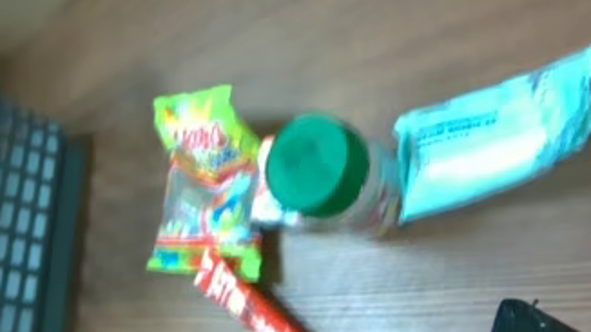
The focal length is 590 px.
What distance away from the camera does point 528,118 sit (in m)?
0.346

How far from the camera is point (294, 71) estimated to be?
1.746 feet

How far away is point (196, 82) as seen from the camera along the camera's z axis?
62.2 centimetres

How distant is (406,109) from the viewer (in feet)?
1.460

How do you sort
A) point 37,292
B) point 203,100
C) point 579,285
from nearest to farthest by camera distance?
point 579,285 < point 203,100 < point 37,292

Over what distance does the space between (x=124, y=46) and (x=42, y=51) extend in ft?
0.854

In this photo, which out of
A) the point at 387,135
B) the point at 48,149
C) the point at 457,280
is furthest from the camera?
the point at 48,149

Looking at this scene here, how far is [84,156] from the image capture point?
0.727 metres

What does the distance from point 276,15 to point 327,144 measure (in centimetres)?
24.4

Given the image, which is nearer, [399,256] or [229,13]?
[399,256]

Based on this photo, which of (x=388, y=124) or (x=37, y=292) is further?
(x=37, y=292)

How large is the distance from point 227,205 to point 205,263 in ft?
0.168

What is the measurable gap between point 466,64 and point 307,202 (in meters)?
0.156

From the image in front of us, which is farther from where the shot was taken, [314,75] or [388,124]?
[314,75]

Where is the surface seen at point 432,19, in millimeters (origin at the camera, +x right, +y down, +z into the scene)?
(101, -111, 455)

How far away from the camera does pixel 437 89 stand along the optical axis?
1.422 ft

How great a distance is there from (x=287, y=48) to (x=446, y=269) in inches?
9.96

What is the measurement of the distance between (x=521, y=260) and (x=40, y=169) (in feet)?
1.708

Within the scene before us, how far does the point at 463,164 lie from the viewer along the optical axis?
1.182 ft

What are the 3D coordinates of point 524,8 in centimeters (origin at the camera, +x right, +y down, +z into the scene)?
(15.1, -10.6, 41.0)

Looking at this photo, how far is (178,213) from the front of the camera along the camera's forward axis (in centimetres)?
51.7

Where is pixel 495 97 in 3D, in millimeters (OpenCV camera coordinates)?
(118, -42, 372)

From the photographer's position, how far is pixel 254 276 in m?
0.467
